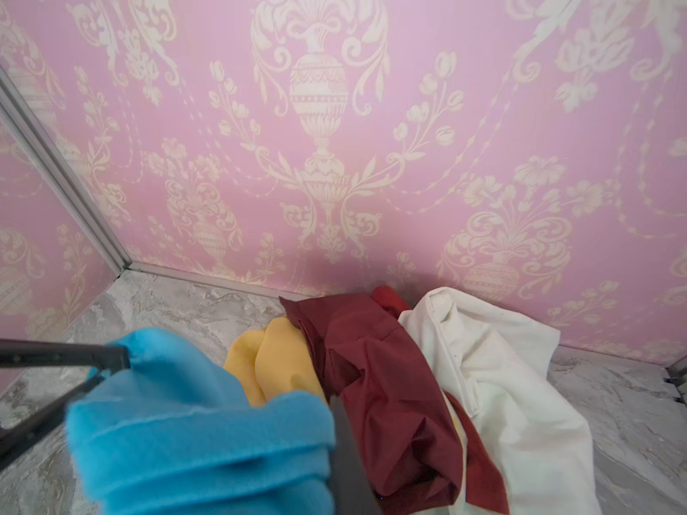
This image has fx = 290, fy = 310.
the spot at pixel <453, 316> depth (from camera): 40 centimetres.
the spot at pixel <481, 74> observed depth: 32 centimetres.
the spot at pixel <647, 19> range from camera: 28 centimetres.
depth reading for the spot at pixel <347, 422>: 9 centimetres.
